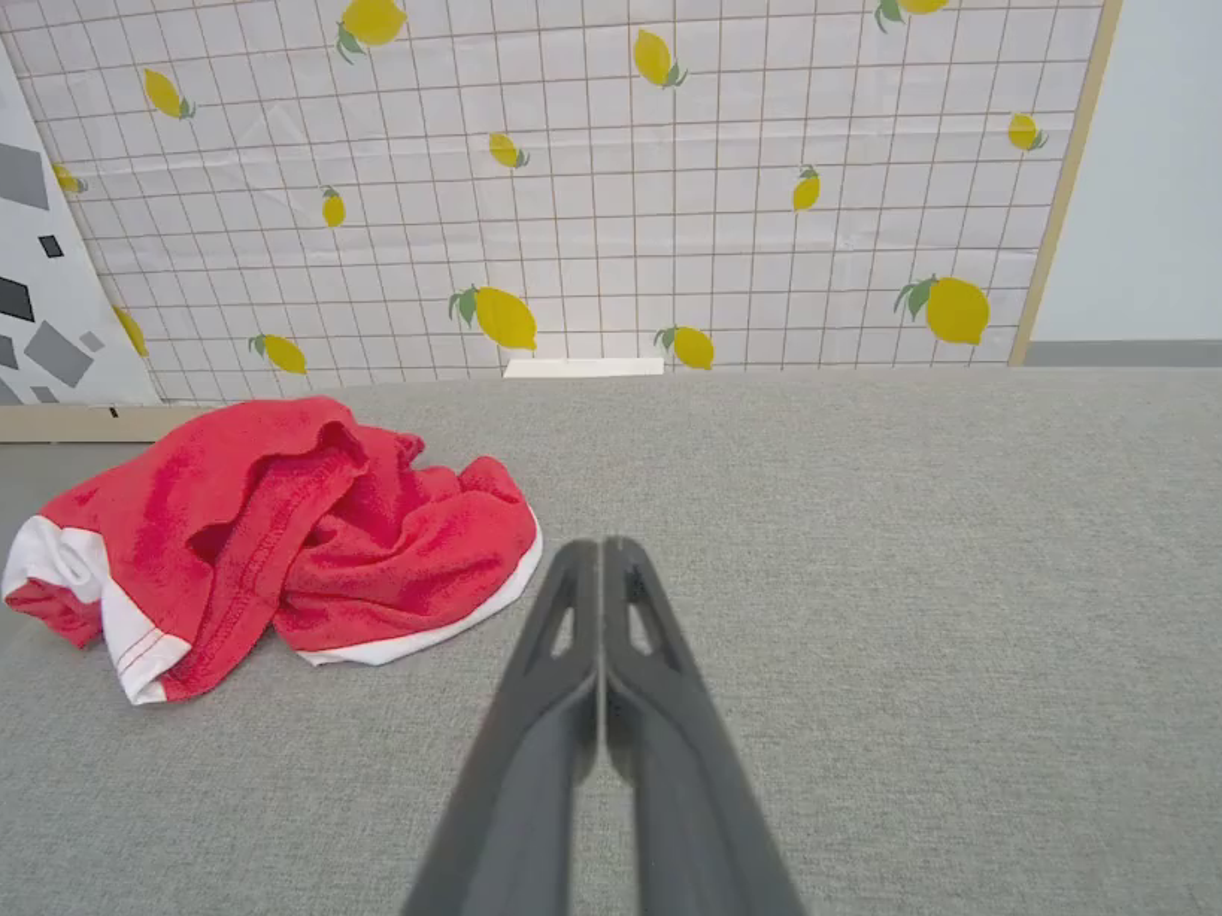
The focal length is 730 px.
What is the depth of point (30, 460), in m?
1.217
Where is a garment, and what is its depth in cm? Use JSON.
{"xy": [278, 524], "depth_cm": 29.5}
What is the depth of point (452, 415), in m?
0.464
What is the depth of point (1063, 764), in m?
0.234
